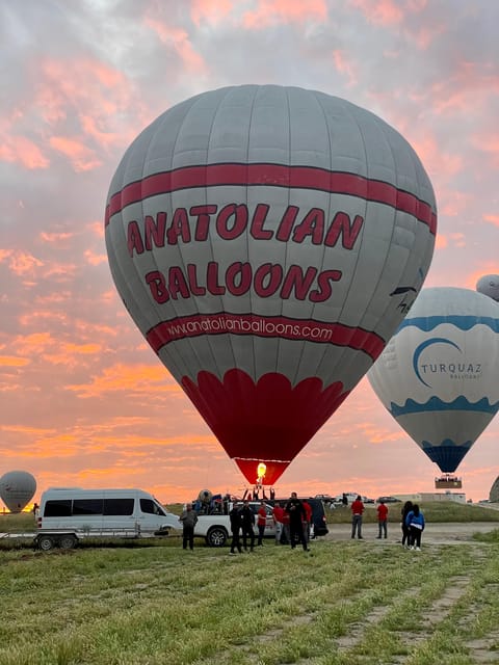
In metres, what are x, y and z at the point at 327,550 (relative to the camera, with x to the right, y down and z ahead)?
(2.31, 6.42, 24.56)

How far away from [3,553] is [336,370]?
1435 cm

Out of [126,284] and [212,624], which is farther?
[126,284]

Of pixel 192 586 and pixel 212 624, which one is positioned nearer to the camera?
pixel 212 624

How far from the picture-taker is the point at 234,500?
3378 cm

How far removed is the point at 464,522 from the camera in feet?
161

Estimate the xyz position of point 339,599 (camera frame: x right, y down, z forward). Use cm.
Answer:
(155, 460, 1438)

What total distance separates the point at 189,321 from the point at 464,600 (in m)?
20.3

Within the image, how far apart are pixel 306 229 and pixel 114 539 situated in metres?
13.7

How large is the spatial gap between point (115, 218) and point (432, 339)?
116ft

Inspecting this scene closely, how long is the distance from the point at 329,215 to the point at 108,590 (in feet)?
62.7

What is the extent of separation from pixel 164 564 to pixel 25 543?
11.8m

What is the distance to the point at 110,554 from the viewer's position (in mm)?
24047

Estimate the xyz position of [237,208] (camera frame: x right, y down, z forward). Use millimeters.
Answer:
(-451, -4682, 31422)

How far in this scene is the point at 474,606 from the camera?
13.6 meters

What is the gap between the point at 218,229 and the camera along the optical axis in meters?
31.6

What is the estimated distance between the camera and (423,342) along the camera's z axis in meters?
64.5

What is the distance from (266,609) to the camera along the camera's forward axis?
12797mm

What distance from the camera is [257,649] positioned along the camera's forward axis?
997 centimetres

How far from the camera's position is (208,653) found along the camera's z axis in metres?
9.80

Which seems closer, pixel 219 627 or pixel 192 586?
pixel 219 627

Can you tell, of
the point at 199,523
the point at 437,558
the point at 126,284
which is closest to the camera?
the point at 437,558

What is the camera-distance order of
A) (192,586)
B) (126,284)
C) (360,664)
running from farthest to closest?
(126,284)
(192,586)
(360,664)
